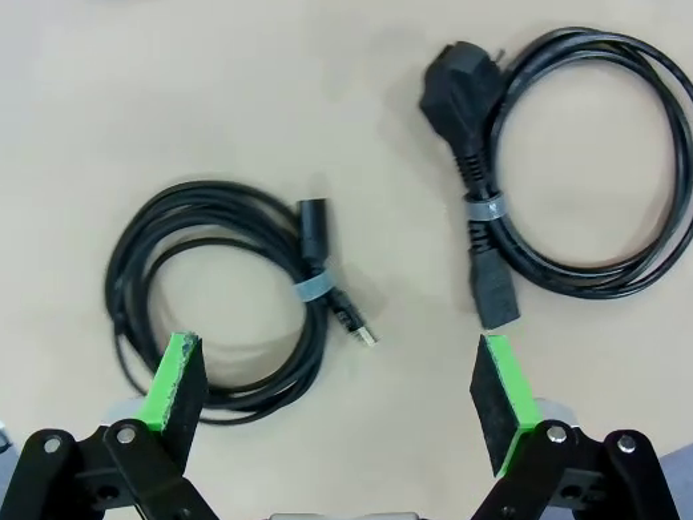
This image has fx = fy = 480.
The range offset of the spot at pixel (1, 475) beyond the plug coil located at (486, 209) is 1383 mm.
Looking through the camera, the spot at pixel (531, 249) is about 251 mm away.
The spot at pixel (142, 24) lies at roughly 226 mm from the camera.
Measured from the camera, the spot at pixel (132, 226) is 249 mm away.
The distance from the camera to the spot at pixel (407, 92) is 236 mm.
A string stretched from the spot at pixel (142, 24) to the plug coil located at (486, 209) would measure 211 mm.
